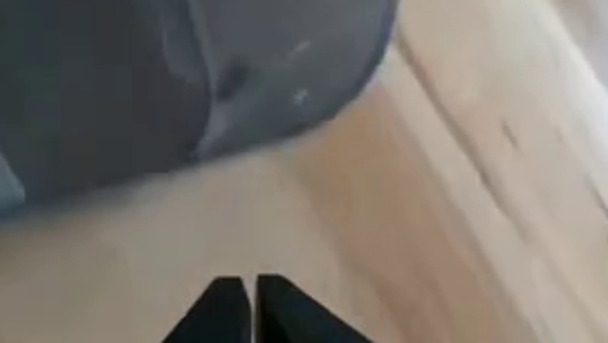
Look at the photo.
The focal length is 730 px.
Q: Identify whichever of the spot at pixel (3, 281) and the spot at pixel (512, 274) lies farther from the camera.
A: The spot at pixel (512, 274) lies farther out.
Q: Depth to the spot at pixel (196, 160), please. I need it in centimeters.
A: 17.6 cm.
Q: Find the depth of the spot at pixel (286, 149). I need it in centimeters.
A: Somewhere near 18.4 cm.
